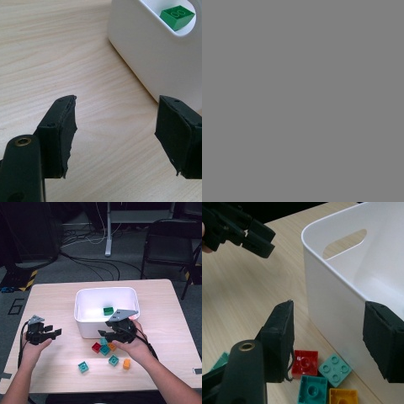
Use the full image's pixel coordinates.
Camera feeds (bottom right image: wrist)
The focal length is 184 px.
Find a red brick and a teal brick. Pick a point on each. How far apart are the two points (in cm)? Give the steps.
Red brick: at (304, 363), depth ≈ 23.4 cm
Teal brick: at (335, 369), depth ≈ 22.8 cm
Gap in the image plane ≈ 4.0 cm
Depth gap = 23.4 − 22.8 = 0.6 cm
Straight-line distance = √(gap in the image plane² + depth gap²) = √(4.0² + 0.6²) = 4.0 cm
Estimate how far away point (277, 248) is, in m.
0.42
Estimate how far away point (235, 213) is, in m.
0.27
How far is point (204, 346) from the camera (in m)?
0.27
